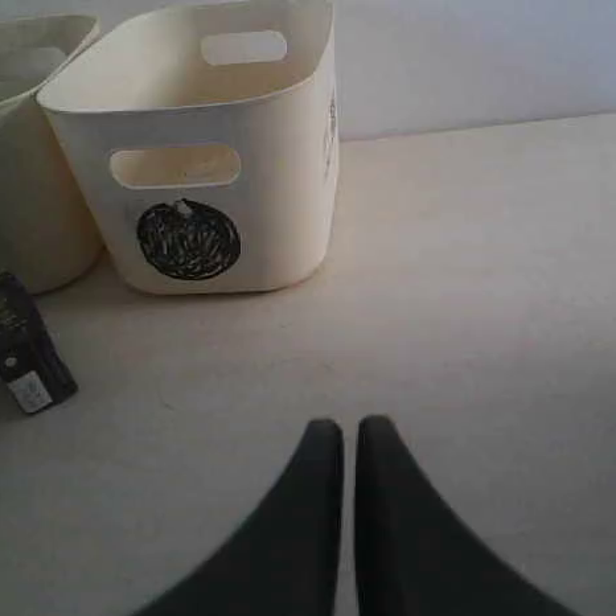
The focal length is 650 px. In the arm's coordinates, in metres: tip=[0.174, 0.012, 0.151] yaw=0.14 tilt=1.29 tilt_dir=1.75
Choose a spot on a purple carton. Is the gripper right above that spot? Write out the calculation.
Purple carton: at (15, 343)
Spot straight below the gripper: below the image
Gap right in the image ≈ -0.205 m
Gap up in the image ≈ 0.203 m
Image right, in the arm's axes = (cos(yaw), sin(yaw)) = (cos(0.14), sin(0.14)) = (0.990, 0.140)
Image up, in the arm's axes = (-sin(yaw), cos(yaw)) = (-0.140, 0.990)
Move = gap right × image right + gap up × image up = -0.205 × (0.990, 0.140) + 0.203 × (-0.140, 0.990) = (-0.231, 0.172) m
New position = tip + move = (0.174, 0.012) + (-0.231, 0.172) = (-0.057, 0.184) m
Length of the move = √((-0.231)² + 0.172²) = 0.288 m
Lined up (within 0.02 m)? 0.288 ≥ 0.02, so no
